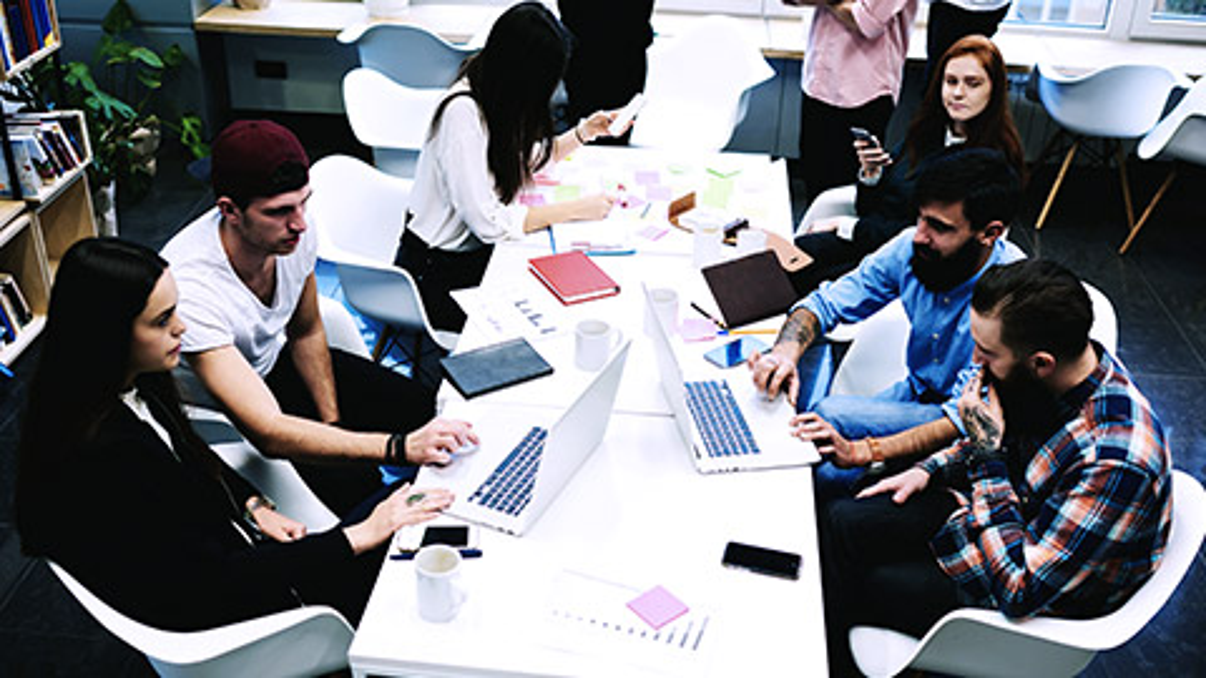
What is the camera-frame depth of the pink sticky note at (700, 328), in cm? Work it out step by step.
Edge pixels: (679, 330), (718, 330)
Real size across the view ≈ 10.2 cm
Apparent size = 718 − 679 = 39 px
Focal length ≈ 1100 px
Distance = focal length × real size ÷ apparent size = 1100 × 10.2 ÷ 39 = 287.7 cm
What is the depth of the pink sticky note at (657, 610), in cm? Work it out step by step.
Edge pixels: (626, 605), (688, 610)
Real size across the view ≈ 11.1 cm
Apparent size = √((688 − 626)² + (610 − 605)²) = 62 px
Distance = focal length × real size ÷ apparent size = 1100 × 11.1 ÷ 62 = 196.9 cm
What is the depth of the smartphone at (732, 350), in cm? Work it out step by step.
Edge pixels: (710, 362), (761, 339)
Real size across the view ≈ 14.1 cm
Apparent size = √((761 − 710)² + (362 − 339)²) = 56 px
Distance = focal length × real size ÷ apparent size = 1100 × 14.1 ÷ 56 = 277.0 cm
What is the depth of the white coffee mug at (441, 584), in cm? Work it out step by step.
Edge pixels: (436, 545), (440, 624)
Real size across the view ≈ 13.6 cm
Apparent size = √((440 − 436)² + (624 − 545)²) = 79 px
Distance = focal length × real size ÷ apparent size = 1100 × 13.6 ÷ 79 = 189.4 cm
